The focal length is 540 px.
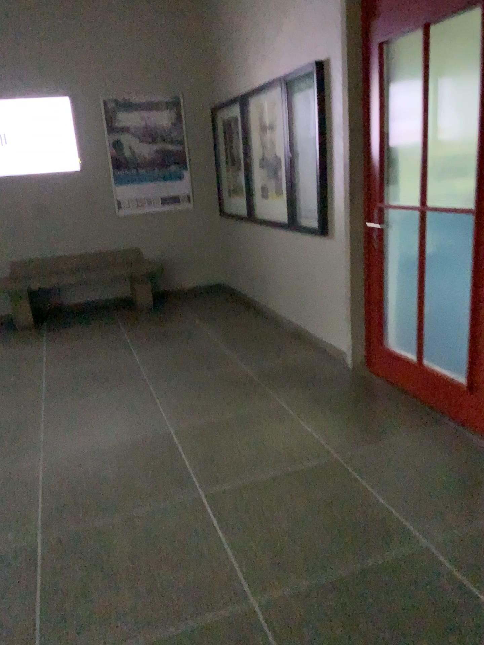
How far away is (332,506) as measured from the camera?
2.26 m

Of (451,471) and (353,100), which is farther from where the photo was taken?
(353,100)

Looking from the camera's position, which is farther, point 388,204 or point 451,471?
point 388,204

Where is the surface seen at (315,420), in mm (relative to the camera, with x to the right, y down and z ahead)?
(419, 595, 3020)

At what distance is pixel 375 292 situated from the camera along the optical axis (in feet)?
11.2

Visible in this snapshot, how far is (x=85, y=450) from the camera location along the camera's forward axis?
2.88 meters

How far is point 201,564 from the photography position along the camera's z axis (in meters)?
1.99

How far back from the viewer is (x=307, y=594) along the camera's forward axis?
1.80 m

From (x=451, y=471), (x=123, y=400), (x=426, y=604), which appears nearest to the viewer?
(x=426, y=604)

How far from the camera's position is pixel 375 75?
2.99 metres

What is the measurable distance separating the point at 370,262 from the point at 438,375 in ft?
2.80

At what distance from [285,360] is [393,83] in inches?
79.1

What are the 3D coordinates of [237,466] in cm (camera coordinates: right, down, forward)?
(-2, 73, 261)

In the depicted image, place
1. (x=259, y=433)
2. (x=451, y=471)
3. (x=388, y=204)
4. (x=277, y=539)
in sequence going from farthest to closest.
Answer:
(x=388, y=204), (x=259, y=433), (x=451, y=471), (x=277, y=539)

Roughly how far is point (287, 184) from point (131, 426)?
223cm

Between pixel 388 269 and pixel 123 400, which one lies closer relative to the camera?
pixel 388 269

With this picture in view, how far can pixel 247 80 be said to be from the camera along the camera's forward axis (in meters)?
4.75

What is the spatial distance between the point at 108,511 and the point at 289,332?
2584mm

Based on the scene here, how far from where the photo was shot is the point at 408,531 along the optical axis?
2.07 metres

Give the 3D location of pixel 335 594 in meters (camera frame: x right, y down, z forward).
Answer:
(0.32, 0.94, 1.79)

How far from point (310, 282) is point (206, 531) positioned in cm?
239

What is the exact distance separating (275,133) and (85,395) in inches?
97.9

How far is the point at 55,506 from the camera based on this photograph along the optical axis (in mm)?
2418
